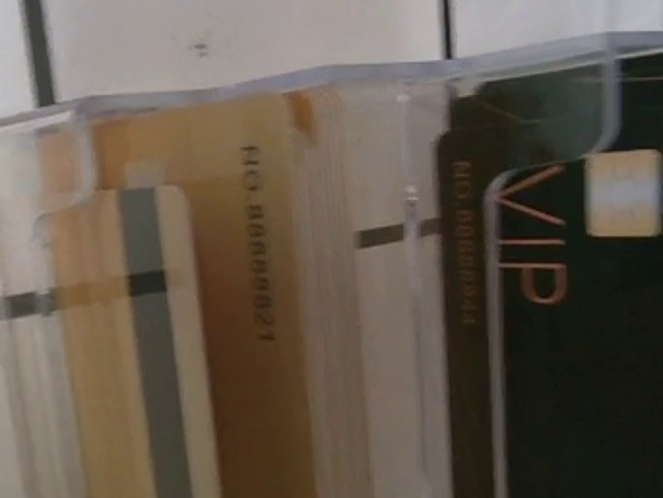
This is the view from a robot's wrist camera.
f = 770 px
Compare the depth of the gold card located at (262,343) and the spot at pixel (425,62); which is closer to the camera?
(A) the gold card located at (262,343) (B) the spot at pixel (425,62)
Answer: (A) the gold card located at (262,343)
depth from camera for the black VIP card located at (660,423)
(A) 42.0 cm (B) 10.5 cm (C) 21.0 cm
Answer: (B) 10.5 cm
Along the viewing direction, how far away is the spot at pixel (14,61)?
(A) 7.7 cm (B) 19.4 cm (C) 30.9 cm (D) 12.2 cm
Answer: (D) 12.2 cm
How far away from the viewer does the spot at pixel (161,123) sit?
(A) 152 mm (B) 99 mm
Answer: (B) 99 mm
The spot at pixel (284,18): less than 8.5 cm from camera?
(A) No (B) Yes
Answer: (A) No
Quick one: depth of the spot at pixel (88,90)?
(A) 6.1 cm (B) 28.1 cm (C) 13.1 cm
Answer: (C) 13.1 cm
